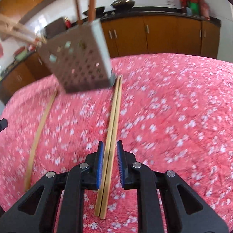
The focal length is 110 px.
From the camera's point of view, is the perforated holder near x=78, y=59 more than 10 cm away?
yes

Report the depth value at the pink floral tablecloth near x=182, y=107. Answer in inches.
6.3 in

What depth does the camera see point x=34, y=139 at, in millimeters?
182 mm

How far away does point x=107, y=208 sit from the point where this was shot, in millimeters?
97 mm

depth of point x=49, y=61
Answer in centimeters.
17.3 cm

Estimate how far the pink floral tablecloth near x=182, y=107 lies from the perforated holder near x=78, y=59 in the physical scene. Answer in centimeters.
19.9 cm

